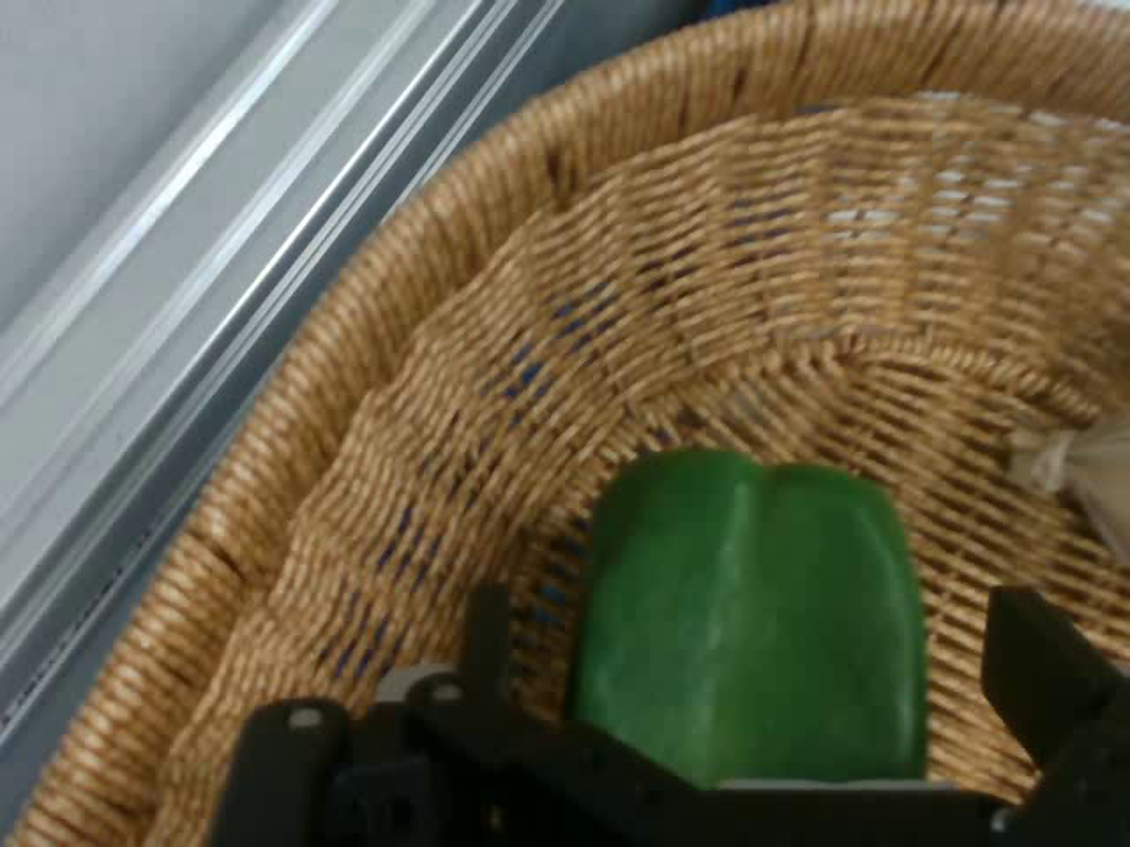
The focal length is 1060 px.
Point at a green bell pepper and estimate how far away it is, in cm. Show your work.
Location: (751, 609)
Opposite edges: (581, 619), (922, 619)
Apparent size = 922 - 581 = 341 px
Real size ≈ 5.6 cm
Depth = focal length · real size / apparent size = 1060 · 5.6 / 341 = 17.4 cm
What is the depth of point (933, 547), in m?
0.24
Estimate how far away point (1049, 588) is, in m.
0.24
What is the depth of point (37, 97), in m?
0.32
